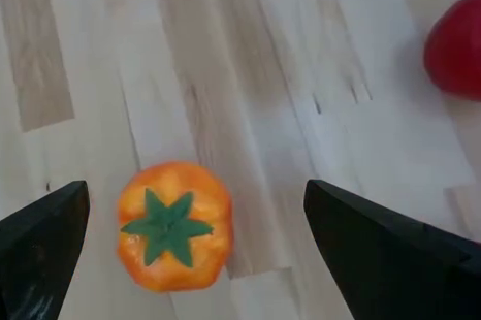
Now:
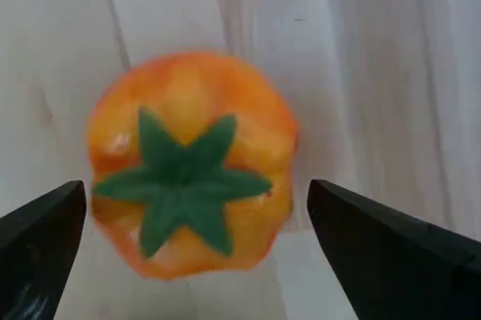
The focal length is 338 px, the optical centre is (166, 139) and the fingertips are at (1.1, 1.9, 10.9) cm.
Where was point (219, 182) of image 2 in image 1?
[185, 226]
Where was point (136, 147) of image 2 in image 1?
[143, 208]
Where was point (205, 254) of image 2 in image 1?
[179, 269]
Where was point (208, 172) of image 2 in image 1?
[179, 220]
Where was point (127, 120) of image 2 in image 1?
[139, 195]
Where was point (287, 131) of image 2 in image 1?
[222, 201]
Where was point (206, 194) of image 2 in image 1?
[178, 232]
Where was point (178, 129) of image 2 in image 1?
[164, 199]
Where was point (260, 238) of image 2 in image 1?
[209, 261]
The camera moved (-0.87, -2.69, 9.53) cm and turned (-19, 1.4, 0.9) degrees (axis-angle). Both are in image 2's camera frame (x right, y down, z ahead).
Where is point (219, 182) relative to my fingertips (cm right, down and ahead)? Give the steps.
Same point in image 1: (185, 226)
Lens distortion: small
Without the rotation = (185, 226) rotated by (19, -1.4, -0.9) degrees = (177, 112)
Parallax in y = 112 - 182 = -70 px
Pixels from centre = 112 - 139 = -27 px
Depth = (focal length * move down - pixels from centre * move ahead) / parallax = (338 * (-2.69) - (-27) * 9.53) / (-70) = (-909.22 - (-257.31)) / (-70) = -651.91 / (-70) = 9.3 cm
Right of the camera = (x - centre x) * depth / focal length = (219 - 166) * 9.3 / 338 = 1.5 cm
Down from the camera = (y - centre y) * depth / focal length = (182 - 139) * 9.3 / 338 = 1.2 cm
From the fingertips = (right, down, depth) - fingertips = (1.5, 1.2, 9.3) - (1.1, 1.9, 10.9) = (0.4, -0.7, -1.6) cm
If I closed now, would that point be between the fingertips? maybe
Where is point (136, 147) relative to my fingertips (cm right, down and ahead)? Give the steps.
Same point in image 1: (143, 208)
Lens distortion: small
Without the rotation = (143, 208) rotated by (19, -1.4, -0.9) degrees = (135, 95)
Parallax in y = 95 - 147 = -52 px
Pixels from centre = 95 - 139 = -44 px
Depth = (focal length * move down - pixels from centre * move ahead) / parallax = (338 * (-2.69) - (-44) * 9.53) / (-52) = (-909.22 - (-419.32)) / (-52) = -489.9 / (-52) = 9.4 cm
Right of the camera = (x - centre x) * depth / focal length = (136 - 166) * 9.4 / 338 = -0.8 cm
Down from the camera = (y - centre y) * depth / focal length = (147 - 139) * 9.4 / 338 = 0.2 cm
From the fingertips = (right, down, depth) - fingertips = (-0.8, 0.2, 9.4) - (1.1, 1.9, 10.9) = (-1.9, -1.7, -1.5) cm
If I closed now, would that point be between the fingertips? no
